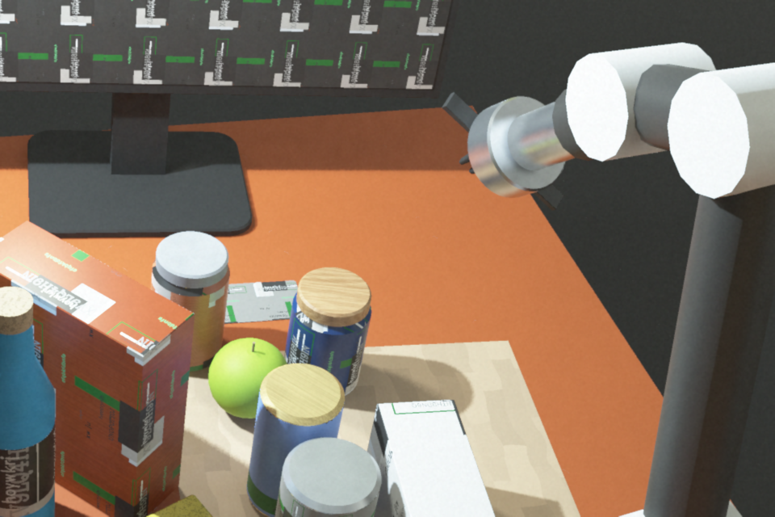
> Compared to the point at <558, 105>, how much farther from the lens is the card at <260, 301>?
My estimate is 10.8 inches.
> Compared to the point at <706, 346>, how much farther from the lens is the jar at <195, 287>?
My estimate is 10.5 inches.
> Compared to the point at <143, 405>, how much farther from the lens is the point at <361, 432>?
My estimate is 8.1 inches.
